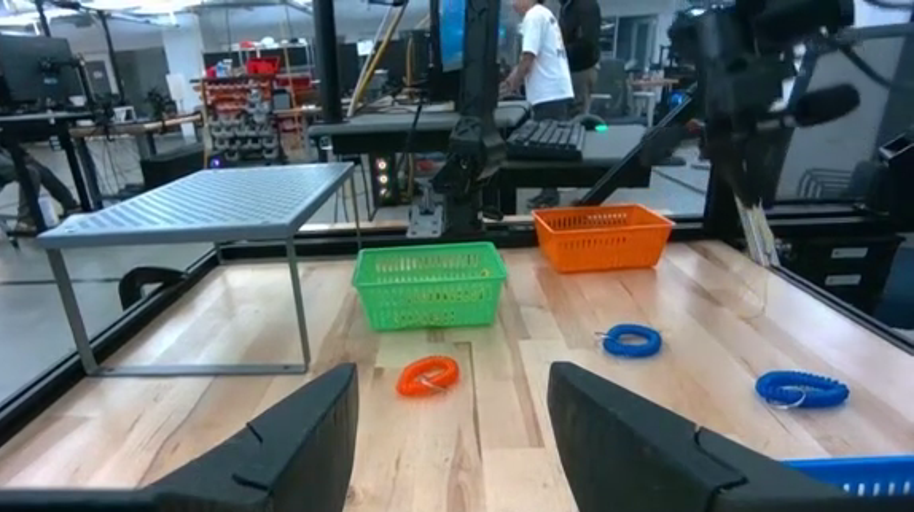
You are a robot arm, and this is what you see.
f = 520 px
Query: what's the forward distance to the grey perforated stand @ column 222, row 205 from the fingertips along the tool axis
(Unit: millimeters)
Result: Roughly 382 millimeters.
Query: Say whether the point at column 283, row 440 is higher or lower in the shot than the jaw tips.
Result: The point at column 283, row 440 is lower in the shot.
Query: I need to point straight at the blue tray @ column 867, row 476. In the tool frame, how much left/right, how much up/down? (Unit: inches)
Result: You'd move 7.9 inches right and 4.1 inches down.
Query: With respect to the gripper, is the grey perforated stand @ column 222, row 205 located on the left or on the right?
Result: For the grey perforated stand @ column 222, row 205, it's left.
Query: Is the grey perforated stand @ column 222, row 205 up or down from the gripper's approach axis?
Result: You'd move down.
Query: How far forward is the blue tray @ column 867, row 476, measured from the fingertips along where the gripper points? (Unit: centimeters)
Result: 9.6 centimeters ahead.
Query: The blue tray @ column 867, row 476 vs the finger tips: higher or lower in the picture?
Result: In the picture, the blue tray @ column 867, row 476 appears lower than the finger tips.
